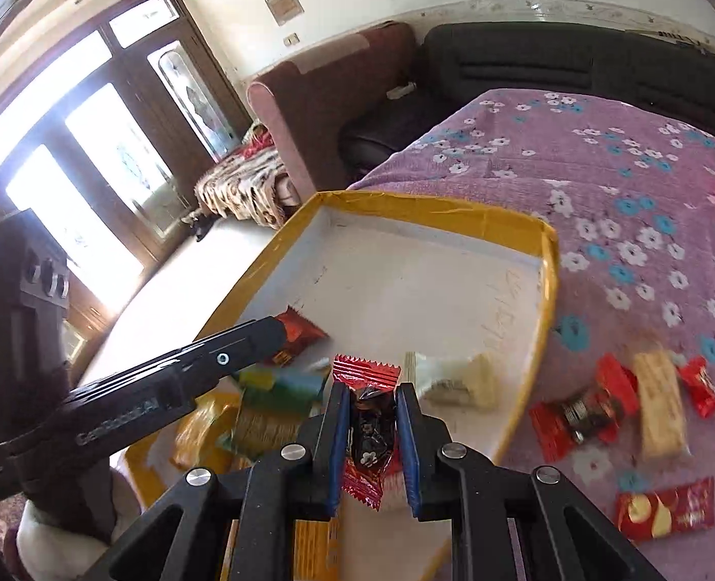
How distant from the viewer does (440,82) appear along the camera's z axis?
4.001ft

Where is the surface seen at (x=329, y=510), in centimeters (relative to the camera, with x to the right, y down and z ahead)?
(-0.7, 5.2, 6.1)

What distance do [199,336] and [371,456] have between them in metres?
0.191

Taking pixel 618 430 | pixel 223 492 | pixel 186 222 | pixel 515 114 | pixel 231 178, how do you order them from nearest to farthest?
pixel 223 492, pixel 618 430, pixel 515 114, pixel 231 178, pixel 186 222

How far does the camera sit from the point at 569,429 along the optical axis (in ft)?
0.426

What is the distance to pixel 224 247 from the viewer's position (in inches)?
81.96

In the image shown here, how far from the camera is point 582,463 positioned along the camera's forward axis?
12.1 cm

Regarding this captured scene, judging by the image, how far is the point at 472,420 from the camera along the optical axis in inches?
6.36

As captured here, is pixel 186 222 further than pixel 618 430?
Yes

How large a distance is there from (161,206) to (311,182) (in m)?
2.008

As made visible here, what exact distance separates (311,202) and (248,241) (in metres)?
1.817

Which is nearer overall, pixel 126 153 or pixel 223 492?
pixel 223 492

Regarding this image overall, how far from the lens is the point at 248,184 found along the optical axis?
1.677 metres

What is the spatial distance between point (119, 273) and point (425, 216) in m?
2.996

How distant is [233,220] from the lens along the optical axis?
234.2 cm

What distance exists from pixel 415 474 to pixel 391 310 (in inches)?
6.59

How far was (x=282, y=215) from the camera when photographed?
1.618m

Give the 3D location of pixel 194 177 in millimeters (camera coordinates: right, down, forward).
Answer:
(-1552, -1090, 2558)

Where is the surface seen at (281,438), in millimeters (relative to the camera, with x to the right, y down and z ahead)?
(-43, 82, 157)

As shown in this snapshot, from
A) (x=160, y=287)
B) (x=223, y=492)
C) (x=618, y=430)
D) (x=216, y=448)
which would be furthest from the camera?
(x=160, y=287)

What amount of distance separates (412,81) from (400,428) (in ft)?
5.535

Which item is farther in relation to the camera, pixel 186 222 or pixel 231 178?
pixel 186 222

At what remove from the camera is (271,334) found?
155 mm
